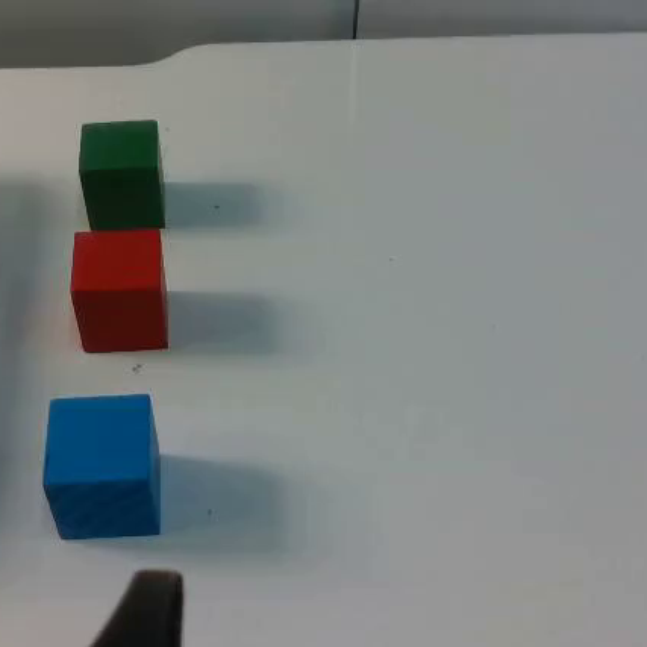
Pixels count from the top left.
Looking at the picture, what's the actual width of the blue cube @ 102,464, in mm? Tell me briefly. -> Edge to edge, the blue cube @ 102,464 spans 50 mm.
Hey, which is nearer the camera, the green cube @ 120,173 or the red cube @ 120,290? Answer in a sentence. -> From the camera's viewpoint, the closer of the green cube @ 120,173 and the red cube @ 120,290 is the red cube.
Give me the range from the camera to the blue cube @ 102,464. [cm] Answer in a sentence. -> Measured from the camera, the blue cube @ 102,464 is 41.6 cm away.
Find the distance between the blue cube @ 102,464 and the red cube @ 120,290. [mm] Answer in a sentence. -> The 3D distance between the blue cube @ 102,464 and the red cube @ 120,290 comes to 116 mm.
